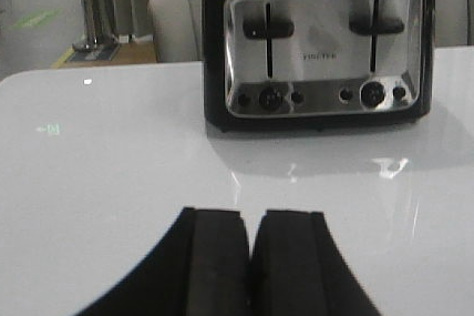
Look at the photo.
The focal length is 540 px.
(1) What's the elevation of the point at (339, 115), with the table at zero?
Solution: 27 mm
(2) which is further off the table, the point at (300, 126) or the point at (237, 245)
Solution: The point at (237, 245)
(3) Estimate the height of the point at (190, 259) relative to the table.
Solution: 201 mm
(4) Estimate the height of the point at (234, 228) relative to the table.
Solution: 199 mm
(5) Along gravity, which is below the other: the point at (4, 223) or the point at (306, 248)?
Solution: The point at (4, 223)
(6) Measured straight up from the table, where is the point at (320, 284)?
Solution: 200 mm
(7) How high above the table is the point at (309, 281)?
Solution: 201 mm
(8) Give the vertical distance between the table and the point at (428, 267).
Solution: 0 mm
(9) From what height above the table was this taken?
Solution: 260 mm
